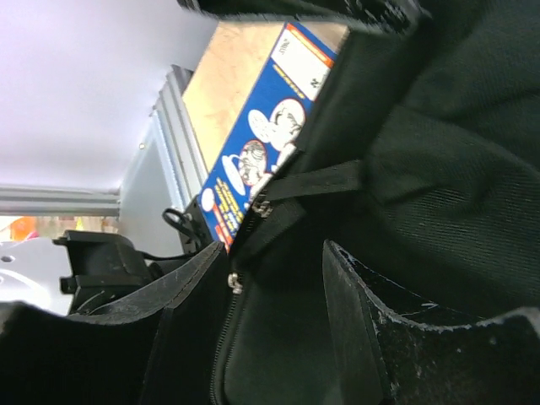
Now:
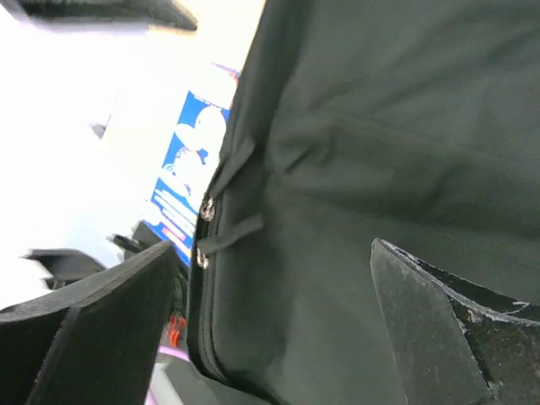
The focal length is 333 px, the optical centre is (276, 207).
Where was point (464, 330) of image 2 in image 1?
on the gripper
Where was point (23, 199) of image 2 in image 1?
[113, 139]
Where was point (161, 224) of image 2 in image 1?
[217, 218]
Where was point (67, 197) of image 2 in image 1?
[150, 144]
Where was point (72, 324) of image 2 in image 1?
on the gripper
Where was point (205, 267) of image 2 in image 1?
moved
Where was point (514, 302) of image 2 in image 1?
on the gripper
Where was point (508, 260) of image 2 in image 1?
out of view
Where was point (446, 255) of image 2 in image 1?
out of view
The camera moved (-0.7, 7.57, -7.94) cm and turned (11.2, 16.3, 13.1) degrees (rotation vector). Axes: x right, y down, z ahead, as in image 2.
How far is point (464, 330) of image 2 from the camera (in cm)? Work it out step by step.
In image 1: it moves with the camera, so can't triangulate
Depth ≈ 7.5 cm
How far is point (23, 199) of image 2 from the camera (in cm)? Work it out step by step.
In image 1: (113, 139)
Lens distortion: small
Corrected for the turn = (113, 139) rotated by (-11.2, -16.3, -13.1) degrees = (-31, 256)
Disparity in y = 256 - 199 = 57 px
Pixels from centre = 256 - 207 = 49 px
Depth = (focal length * move down - pixels from centre * move ahead) / disparity = (333 * 7.57 - 49 * (-7.94)) / 57 = (2520.81 - (-389.06)) / 57 = 2909.87 / 57 = 51.1 cm
